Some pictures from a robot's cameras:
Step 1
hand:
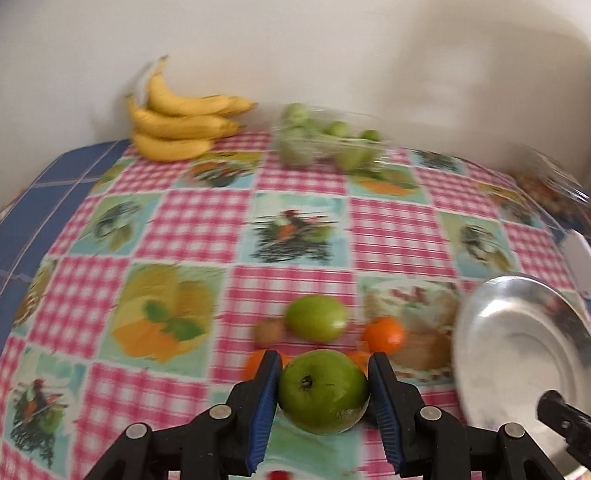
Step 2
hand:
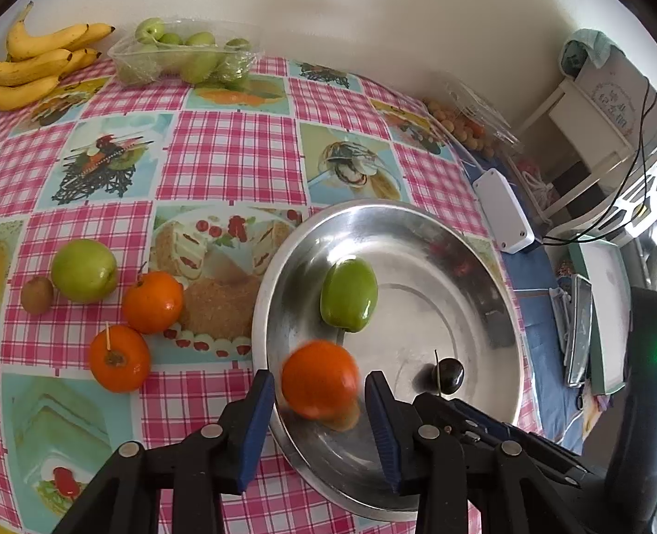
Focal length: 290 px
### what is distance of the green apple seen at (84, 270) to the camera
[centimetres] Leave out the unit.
11

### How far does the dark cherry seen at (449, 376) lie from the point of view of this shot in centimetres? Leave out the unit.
18

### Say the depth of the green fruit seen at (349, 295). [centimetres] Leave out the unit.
17

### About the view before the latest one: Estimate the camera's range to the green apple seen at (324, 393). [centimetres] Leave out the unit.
9

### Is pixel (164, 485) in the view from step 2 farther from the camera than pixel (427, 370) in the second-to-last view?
no

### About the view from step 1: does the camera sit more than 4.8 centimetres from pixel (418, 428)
yes

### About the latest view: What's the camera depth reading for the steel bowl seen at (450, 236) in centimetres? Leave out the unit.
24

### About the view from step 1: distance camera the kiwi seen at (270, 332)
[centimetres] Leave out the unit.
21

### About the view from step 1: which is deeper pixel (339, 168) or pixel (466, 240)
pixel (339, 168)

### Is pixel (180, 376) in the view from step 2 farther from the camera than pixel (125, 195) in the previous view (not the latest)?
no

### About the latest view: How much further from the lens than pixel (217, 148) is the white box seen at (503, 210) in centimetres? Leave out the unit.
10

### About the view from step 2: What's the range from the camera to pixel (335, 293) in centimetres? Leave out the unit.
17

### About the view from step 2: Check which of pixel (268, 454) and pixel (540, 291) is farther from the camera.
pixel (540, 291)

